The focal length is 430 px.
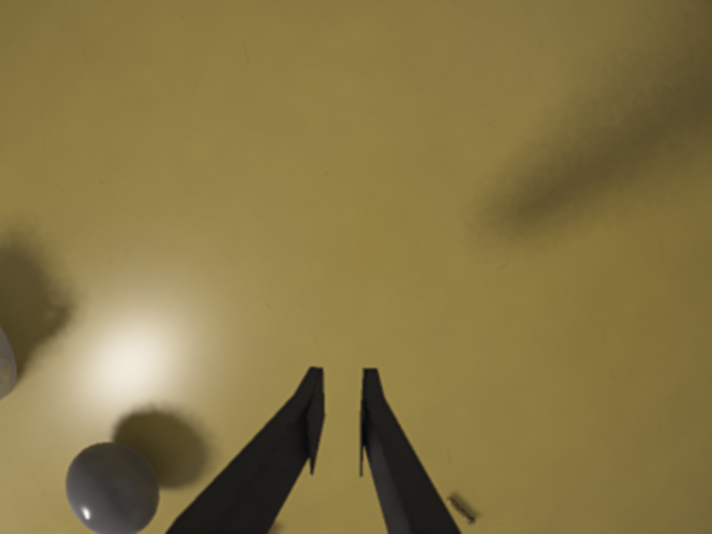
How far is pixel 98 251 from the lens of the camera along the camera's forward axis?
0.744 feet

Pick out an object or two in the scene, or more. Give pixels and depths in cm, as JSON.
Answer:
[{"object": "bolt", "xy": [462, 511], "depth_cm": 24.6}, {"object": "ball", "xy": [111, 488], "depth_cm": 20.2}]

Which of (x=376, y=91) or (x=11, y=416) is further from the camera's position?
(x=11, y=416)

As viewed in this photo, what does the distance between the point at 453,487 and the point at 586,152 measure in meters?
0.219

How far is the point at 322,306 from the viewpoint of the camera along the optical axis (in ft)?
0.740

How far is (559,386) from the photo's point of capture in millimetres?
229

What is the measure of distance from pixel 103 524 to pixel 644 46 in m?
0.429

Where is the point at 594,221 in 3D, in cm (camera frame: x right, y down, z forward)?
(13.1, -2.5, 20.8)

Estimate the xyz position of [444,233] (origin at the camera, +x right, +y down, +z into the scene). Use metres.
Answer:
(0.045, -0.017, 0.214)

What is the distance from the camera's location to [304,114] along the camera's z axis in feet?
0.675

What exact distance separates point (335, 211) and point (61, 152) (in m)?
0.179

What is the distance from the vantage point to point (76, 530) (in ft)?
0.935

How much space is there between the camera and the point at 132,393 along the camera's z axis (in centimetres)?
24.5

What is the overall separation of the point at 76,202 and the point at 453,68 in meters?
0.231

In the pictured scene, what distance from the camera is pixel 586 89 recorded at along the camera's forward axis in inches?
7.63

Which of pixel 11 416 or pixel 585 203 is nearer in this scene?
pixel 585 203

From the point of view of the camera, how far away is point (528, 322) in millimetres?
222
